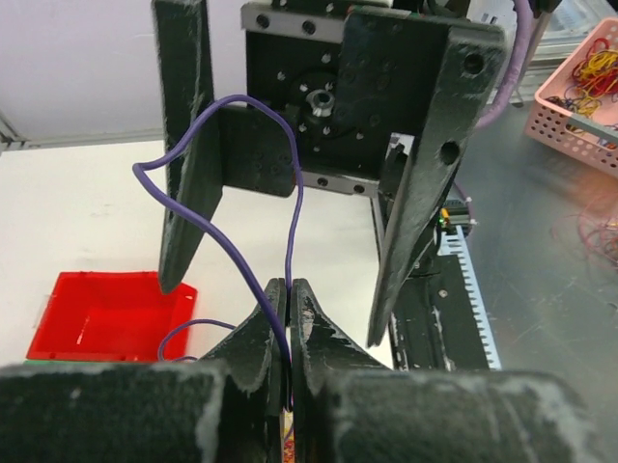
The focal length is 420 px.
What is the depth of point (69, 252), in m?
0.674
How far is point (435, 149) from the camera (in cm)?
16.1
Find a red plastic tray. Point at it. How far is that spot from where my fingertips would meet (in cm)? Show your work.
Where the fingertips would meet: pixel (288, 285), depth ≈ 14.9 cm
Red plastic tray: pixel (109, 315), depth ≈ 60.5 cm
Forward = object depth - fingertip depth = 60.5 - 14.9 = 45.6 cm
Right of the fingertips ≈ -26.7 cm
Down from the fingertips ≈ 10.3 cm
Straight-line distance = √(forward² + right² + down²) = √(45.6² + (-26.7)² + 10.3²) = 53.8 cm
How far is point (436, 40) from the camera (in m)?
0.160
